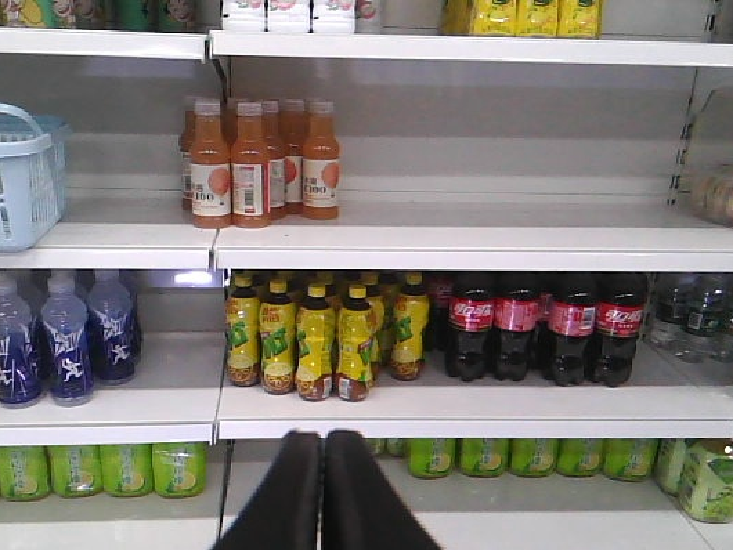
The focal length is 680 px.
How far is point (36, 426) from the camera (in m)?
1.102
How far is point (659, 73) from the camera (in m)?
1.286
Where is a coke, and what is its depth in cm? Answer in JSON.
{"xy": [470, 314], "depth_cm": 121.5}
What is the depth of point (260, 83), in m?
1.268
